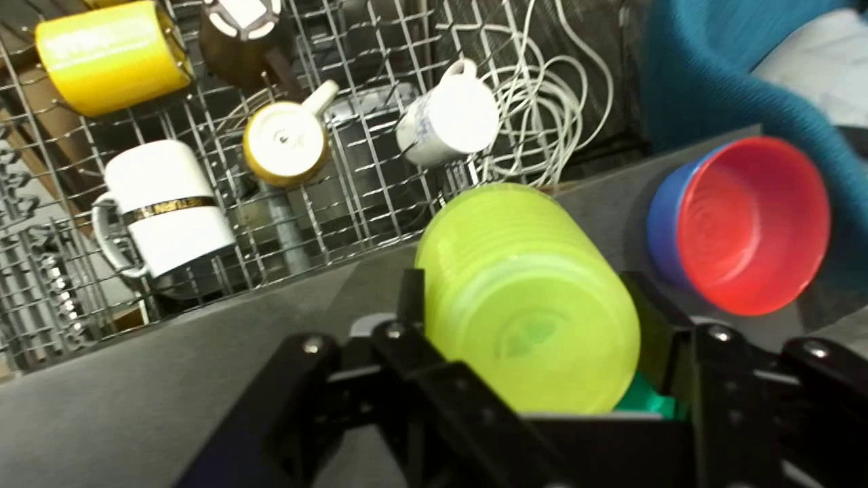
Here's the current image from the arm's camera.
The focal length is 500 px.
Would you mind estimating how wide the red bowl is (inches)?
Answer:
4.7 inches.
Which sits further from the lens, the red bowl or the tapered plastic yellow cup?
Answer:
The red bowl.
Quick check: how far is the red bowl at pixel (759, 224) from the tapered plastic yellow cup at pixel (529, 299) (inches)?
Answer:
13.2 inches.
